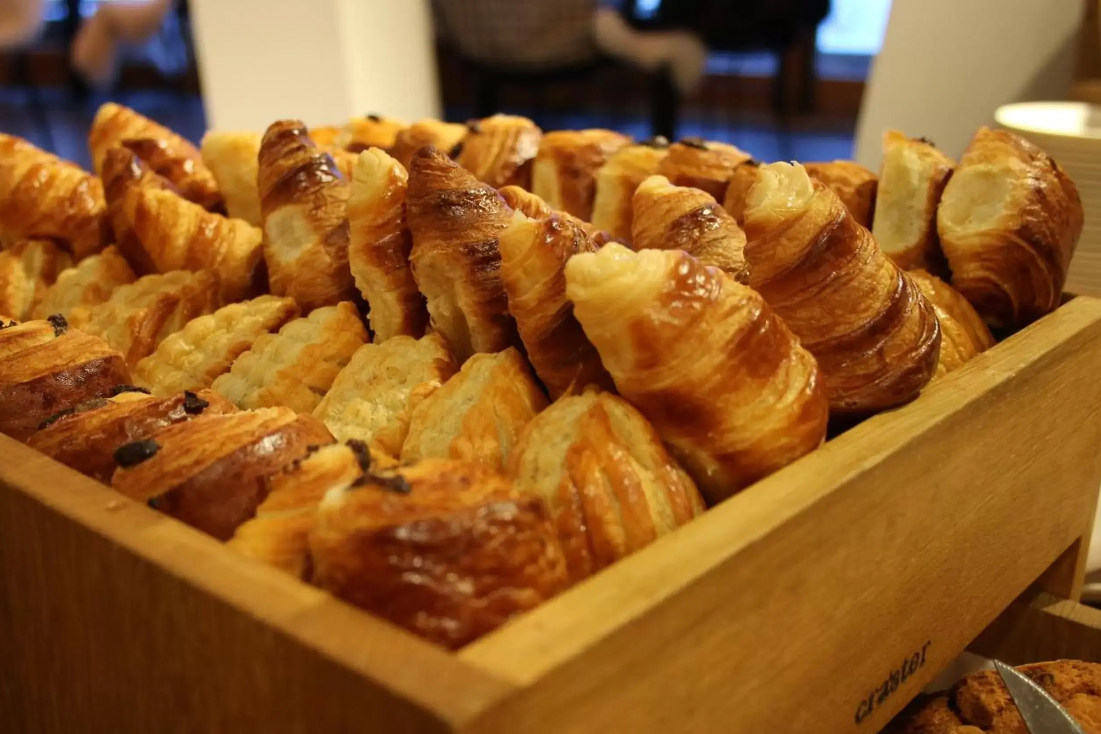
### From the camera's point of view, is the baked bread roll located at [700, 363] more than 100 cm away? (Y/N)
N.

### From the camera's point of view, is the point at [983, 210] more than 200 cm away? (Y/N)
N.

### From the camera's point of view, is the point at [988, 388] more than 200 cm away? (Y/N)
N.

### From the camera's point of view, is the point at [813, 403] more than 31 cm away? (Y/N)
Y.

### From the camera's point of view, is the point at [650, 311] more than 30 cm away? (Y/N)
Y.

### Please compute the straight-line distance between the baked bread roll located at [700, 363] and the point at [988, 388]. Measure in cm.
Around 14.3 cm, point to point.

